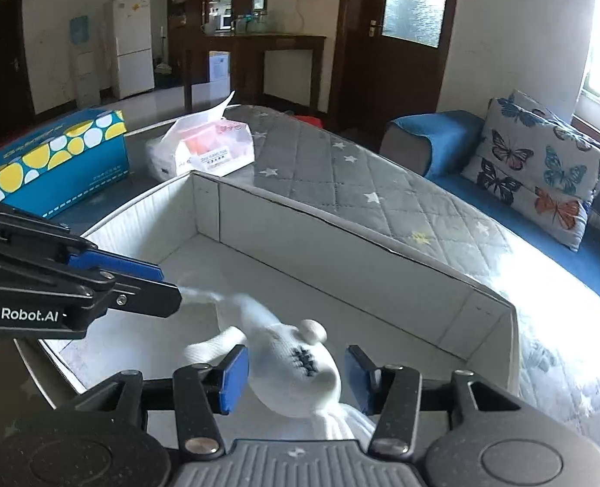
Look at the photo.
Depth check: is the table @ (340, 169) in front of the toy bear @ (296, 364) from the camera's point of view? no
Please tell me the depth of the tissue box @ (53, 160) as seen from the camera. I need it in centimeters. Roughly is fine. 29cm
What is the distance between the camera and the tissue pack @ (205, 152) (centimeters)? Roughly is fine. 37cm
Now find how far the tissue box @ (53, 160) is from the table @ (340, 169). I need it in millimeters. 377mm
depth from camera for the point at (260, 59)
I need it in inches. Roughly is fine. 101in
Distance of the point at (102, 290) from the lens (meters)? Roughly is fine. 0.11m
